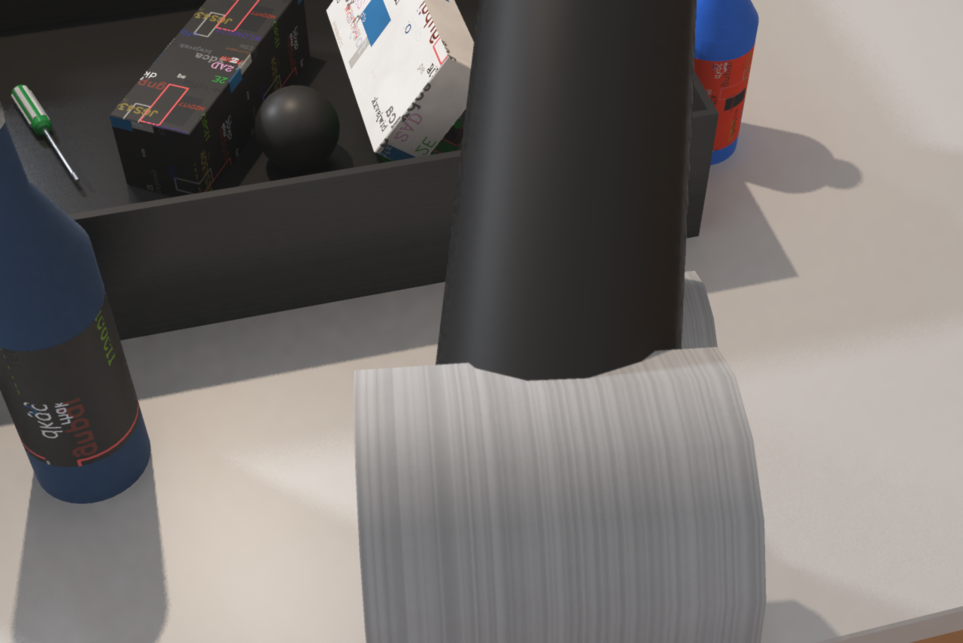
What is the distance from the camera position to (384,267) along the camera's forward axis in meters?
0.985

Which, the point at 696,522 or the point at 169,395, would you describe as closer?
the point at 696,522

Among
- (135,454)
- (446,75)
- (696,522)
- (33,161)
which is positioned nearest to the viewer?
(696,522)

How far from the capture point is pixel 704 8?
3.298ft

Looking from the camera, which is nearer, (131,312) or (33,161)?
(131,312)

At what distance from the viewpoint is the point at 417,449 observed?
38.1 cm

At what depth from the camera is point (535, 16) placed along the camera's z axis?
1.501 ft

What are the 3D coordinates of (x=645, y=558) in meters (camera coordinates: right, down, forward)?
(0.045, 0.066, 0.376)

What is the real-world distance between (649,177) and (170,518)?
53.1cm

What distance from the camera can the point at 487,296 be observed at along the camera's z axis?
421 mm

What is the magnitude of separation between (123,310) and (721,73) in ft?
1.561

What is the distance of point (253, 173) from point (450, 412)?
734mm

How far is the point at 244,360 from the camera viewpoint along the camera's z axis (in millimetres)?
960

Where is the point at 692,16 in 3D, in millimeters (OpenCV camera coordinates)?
(75, -109, 486)

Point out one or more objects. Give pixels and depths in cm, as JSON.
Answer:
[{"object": "screwdriver", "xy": [37, 120], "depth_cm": 111.0}]

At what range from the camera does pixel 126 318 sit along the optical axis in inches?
37.72

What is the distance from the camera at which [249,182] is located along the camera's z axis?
1.082m

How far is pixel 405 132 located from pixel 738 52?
264mm
